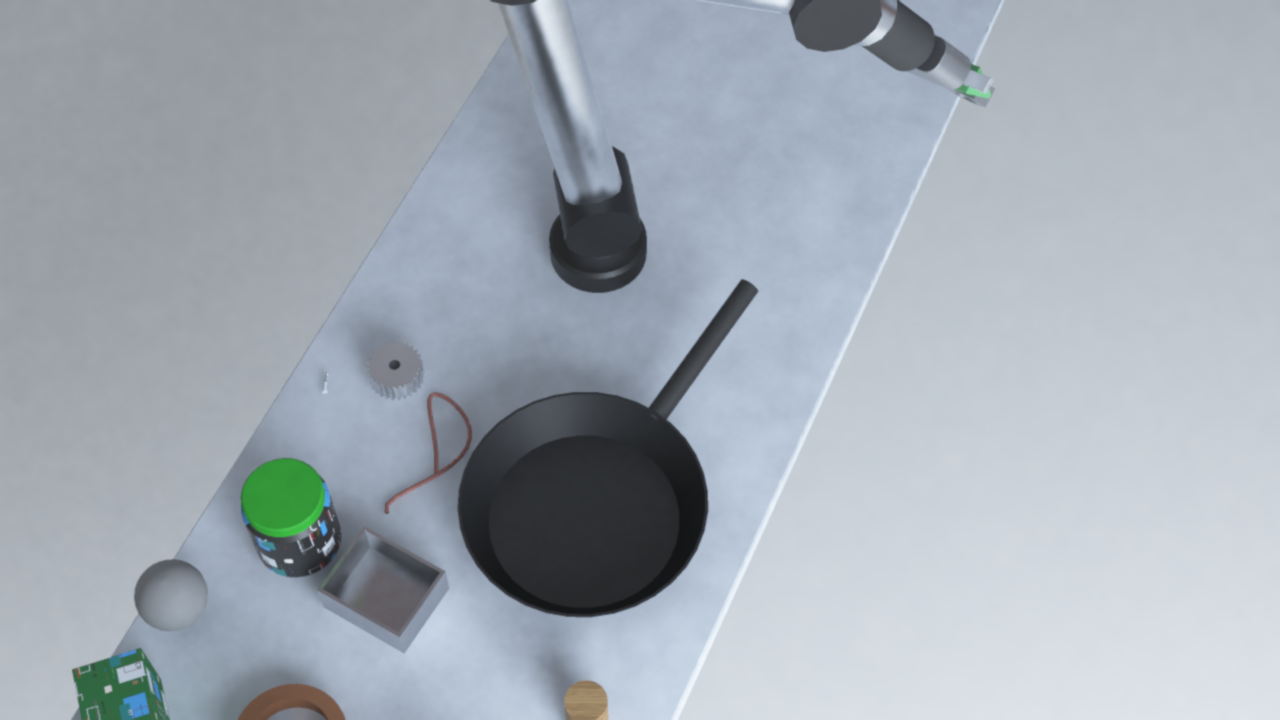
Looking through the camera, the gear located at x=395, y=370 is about 1.78 metres away.
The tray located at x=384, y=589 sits 1.68 metres from the camera.
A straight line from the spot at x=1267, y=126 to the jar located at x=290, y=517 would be 1.80 metres long.
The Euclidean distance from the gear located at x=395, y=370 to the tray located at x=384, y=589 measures 0.23 metres.
